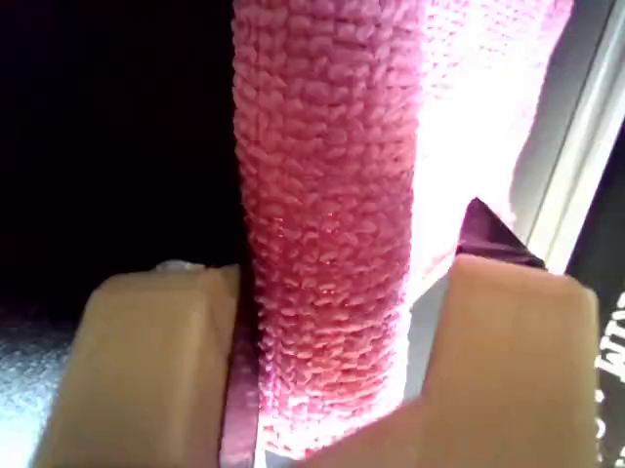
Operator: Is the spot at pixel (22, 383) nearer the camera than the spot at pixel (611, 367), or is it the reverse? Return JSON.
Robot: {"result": "spot at pixel (22, 383)"}
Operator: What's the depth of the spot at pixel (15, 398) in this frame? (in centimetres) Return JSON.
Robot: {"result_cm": 11.0}
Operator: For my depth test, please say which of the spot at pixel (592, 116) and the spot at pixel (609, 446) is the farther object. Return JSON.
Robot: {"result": "spot at pixel (609, 446)"}
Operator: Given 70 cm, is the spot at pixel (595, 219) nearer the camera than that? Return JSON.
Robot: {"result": true}
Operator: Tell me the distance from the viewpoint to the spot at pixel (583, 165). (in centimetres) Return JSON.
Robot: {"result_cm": 29.5}
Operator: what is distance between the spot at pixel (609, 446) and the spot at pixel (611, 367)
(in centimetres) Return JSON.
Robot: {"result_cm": 7.0}
